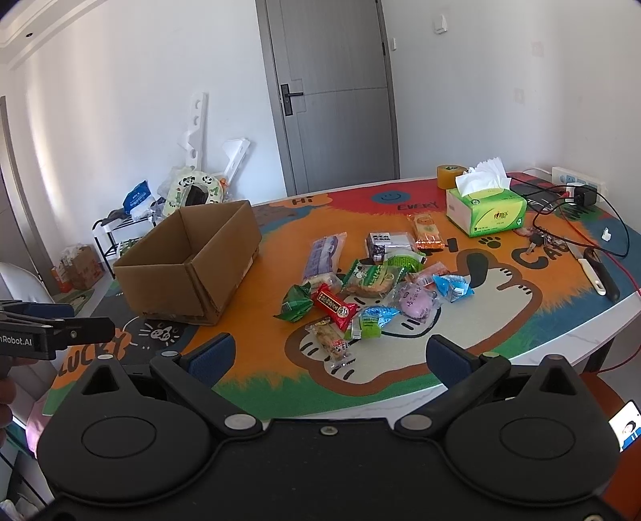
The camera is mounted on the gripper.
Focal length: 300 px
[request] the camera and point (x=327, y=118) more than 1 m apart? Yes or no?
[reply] Yes
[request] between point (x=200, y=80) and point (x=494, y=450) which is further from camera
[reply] Point (x=200, y=80)
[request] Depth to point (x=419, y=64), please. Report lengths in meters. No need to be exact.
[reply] 1.3 m
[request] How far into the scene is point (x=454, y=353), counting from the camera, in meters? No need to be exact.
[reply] 0.1 m
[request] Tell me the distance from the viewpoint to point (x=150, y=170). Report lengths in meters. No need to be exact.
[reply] 1.8 m
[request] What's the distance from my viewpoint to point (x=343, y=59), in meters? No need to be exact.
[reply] 1.7 m
